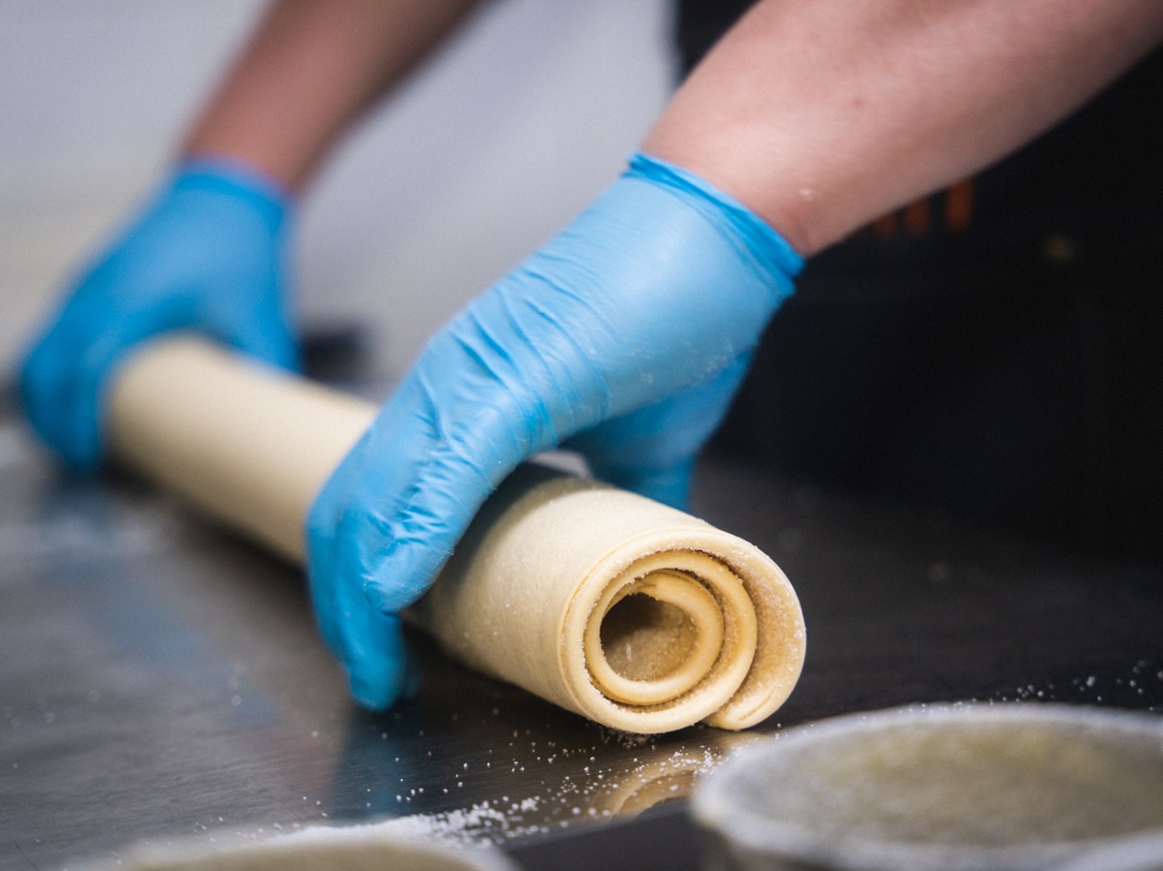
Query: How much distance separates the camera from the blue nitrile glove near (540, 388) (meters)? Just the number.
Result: 0.538
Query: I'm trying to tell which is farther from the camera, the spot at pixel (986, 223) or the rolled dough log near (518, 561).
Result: spot at pixel (986, 223)
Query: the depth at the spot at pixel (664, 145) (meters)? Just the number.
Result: 0.567
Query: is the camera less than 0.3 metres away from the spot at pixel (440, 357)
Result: No
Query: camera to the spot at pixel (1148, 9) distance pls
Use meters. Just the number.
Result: 0.547
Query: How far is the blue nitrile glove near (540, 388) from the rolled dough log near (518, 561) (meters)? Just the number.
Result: 0.052
